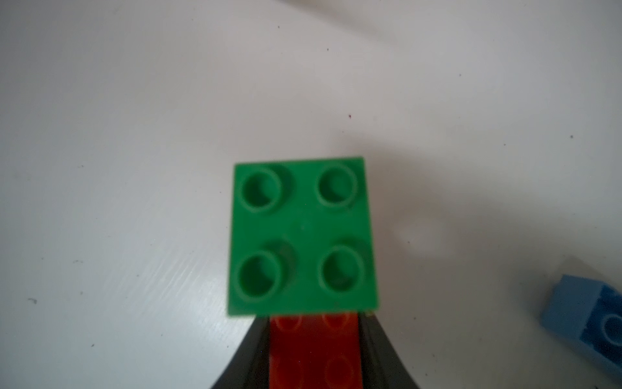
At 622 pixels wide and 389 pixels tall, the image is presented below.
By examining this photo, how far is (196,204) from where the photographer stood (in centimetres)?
14.9

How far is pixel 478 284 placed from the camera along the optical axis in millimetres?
134

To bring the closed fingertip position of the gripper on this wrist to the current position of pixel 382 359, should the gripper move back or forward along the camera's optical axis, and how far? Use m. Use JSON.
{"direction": "back", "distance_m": 0.030}

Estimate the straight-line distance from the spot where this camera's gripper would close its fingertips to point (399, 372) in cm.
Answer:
4.1

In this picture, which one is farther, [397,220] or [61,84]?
[61,84]

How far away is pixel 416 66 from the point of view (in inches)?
6.47

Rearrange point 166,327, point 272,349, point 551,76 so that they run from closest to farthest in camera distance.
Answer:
point 272,349 < point 166,327 < point 551,76

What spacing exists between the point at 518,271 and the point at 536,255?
16 mm

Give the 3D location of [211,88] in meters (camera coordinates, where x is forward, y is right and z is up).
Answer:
(0.166, -0.079, 0.073)

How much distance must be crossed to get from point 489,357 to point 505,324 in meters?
0.020

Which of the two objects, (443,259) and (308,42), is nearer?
(443,259)

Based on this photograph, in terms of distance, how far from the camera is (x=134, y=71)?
0.172 meters

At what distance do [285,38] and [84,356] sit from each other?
24.2 cm

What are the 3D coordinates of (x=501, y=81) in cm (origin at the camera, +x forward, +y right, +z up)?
(16.0, 13.7, 7.5)

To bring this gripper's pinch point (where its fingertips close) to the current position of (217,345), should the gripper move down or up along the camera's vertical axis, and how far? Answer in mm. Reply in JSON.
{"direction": "down", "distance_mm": 37}

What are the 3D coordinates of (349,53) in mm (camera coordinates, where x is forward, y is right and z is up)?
(168, 27, 99)

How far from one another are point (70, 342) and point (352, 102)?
0.235 meters

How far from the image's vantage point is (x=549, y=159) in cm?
14.7

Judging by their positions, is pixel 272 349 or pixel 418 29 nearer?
pixel 272 349

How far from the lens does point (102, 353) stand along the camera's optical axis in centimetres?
13.4

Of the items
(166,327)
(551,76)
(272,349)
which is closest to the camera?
(272,349)

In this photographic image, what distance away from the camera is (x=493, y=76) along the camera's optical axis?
0.161 metres

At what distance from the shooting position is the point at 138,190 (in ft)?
0.499

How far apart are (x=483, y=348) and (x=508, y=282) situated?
0.131 ft

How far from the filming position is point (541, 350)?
126 mm

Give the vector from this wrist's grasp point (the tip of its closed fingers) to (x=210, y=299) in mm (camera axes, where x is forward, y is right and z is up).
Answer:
(42, -67, -13)

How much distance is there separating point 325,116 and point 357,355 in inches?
5.25
